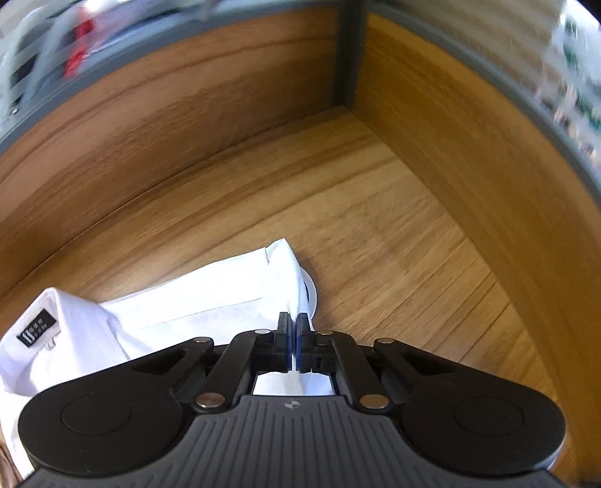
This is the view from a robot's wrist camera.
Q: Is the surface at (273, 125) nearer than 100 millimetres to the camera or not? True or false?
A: False.
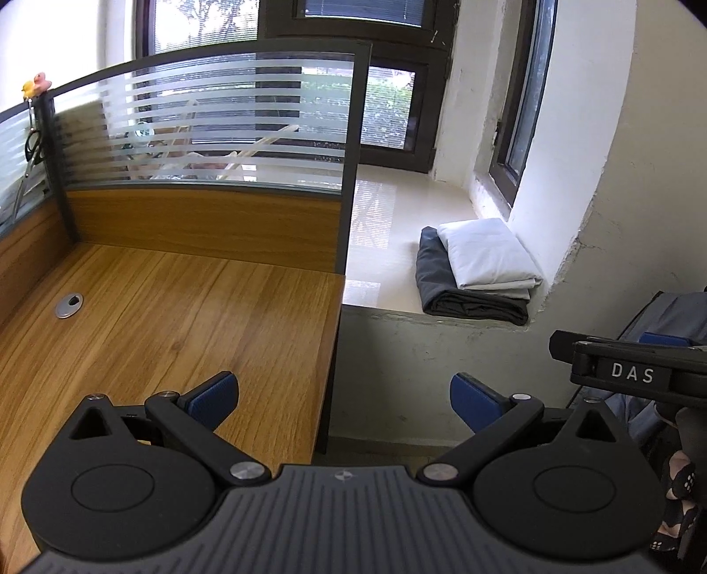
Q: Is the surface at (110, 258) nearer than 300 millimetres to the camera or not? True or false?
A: False.
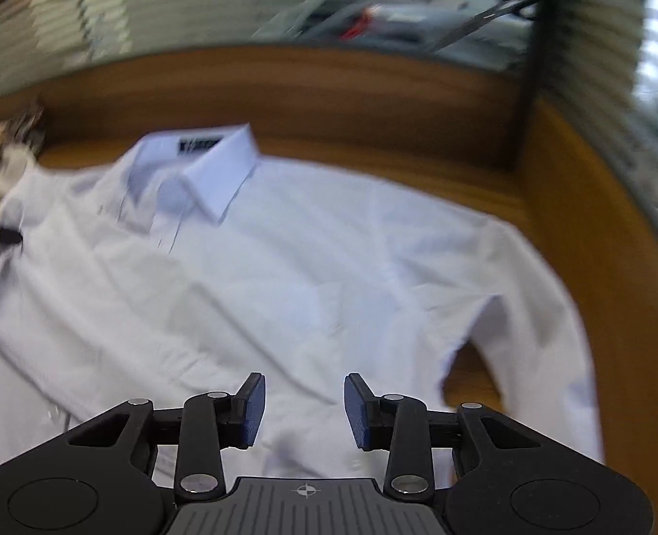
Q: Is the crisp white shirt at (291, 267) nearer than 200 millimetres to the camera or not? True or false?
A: False.
